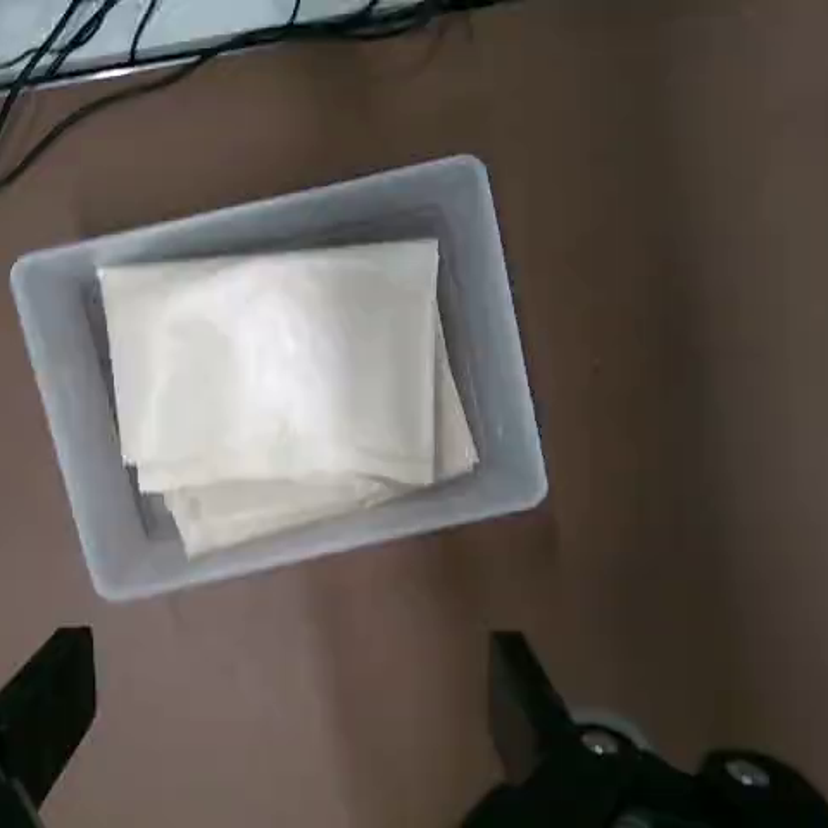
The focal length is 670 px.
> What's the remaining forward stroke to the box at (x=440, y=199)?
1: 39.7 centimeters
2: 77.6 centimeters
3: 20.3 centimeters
1
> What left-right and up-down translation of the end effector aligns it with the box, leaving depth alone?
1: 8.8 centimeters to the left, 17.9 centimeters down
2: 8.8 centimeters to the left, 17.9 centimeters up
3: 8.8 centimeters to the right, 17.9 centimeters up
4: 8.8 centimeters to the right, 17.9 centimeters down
3
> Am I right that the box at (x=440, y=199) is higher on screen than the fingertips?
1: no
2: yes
2
